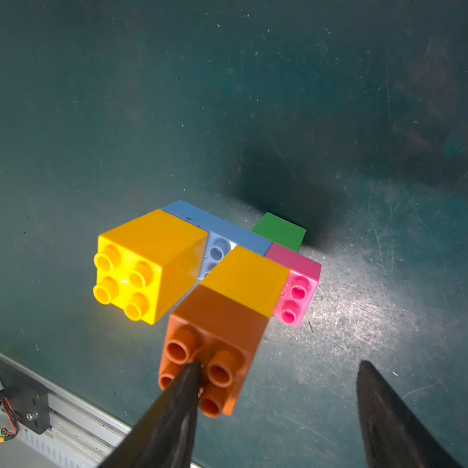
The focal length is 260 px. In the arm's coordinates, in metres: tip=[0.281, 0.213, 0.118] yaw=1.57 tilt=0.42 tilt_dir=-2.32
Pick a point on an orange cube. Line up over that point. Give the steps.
Orange cube: at (215, 324)
Spot straight below the gripper: (301, 312)
Gap right in the picture ~ -0.020 m
Gap up in the picture ~ 0.019 m (as if seen from straight overhead; perspective puts the point's pixel below the landing spot)
Picture right, in the arm's axes = (cos(yaw), sin(yaw)) = (cos(1.57), sin(1.57)) = (0.001, 1.000)
Picture up, in the arm's axes = (-sin(yaw), cos(yaw)) = (-1.000, 0.001)
Move = gap right * picture right + gap up * picture up = -0.020 * (0.001, 1.000) + 0.019 * (-1.000, 0.001) = (-0.019, -0.020) m
Goal = tip + move = (0.281, 0.213) + (-0.019, -0.020) = (0.262, 0.193) m
Distance to move = sqrt((-0.019)**2 + (-0.020)**2) = 0.028 m
Already lined up (within 0.02 m)? 0.028 >= 0.02, so no
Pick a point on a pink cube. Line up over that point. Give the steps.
Pink cube: at (296, 283)
Spot straight below the gripper: (301, 312)
Gap right in the picture ~ -0.002 m
Gap up in the picture ~ 0.016 m
Picture right, in the arm's axes = (cos(yaw), sin(yaw)) = (cos(1.57), sin(1.57)) = (0.001, 1.000)
Picture up, in the arm's axes = (-sin(yaw), cos(yaw)) = (-1.000, 0.001)
Move = gap right * picture right + gap up * picture up = -0.002 * (0.001, 1.000) + 0.016 * (-1.000, 0.001) = (-0.016, -0.002) m
Goal = tip + move = (0.281, 0.213) + (-0.016, -0.002) = (0.265, 0.211) m
Distance to move = sqrt((-0.016)**2 + (-0.002)**2) = 0.016 m
Already lined up (within 0.02 m)? 0.016 < 0.02, so yes
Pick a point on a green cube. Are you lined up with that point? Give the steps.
Green cube: at (280, 230)
Spot straight below the gripper: (301, 312)
Gap right in the picture ~ -0.023 m
Gap up in the picture ~ 0.035 m
Picture right, in the arm's axes = (cos(yaw), sin(yaw)) = (cos(1.57), sin(1.57)) = (0.001, 1.000)
Picture up, in the arm's axes = (-sin(yaw), cos(yaw)) = (-1.000, 0.001)
Move = gap right * picture right + gap up * picture up = -0.023 * (0.001, 1.000) + 0.035 * (-1.000, 0.001) = (-0.035, -0.023) m
Goal = tip + move = (0.281, 0.213) + (-0.035, -0.023) = (0.246, 0.190) m
Distance to move = sqrt((-0.035)**2 + (-0.023)**2) = 0.042 m
Lined up (within 0.02 m)? 0.042 >= 0.02, so no
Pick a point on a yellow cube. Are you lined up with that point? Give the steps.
Yellow cube: at (142, 263)
Spot straight below the gripper: (301, 312)
Gap right in the picture ~ -0.064 m
Gap up in the picture ~ 0.032 m
Picture right, in the arm's axes = (cos(yaw), sin(yaw)) = (cos(1.57), sin(1.57)) = (0.001, 1.000)
Picture up, in the arm's axes = (-sin(yaw), cos(yaw)) = (-1.000, 0.001)
Move = gap right * picture right + gap up * picture up = -0.064 * (0.001, 1.000) + 0.032 * (-1.000, 0.001) = (-0.032, -0.064) m
Goal = tip + move = (0.281, 0.213) + (-0.032, -0.064) = (0.249, 0.149) m
Distance to move = sqrt((-0.032)**2 + (-0.064)**2) = 0.072 m
Lined up (within 0.02 m)? 0.072 >= 0.02, so no
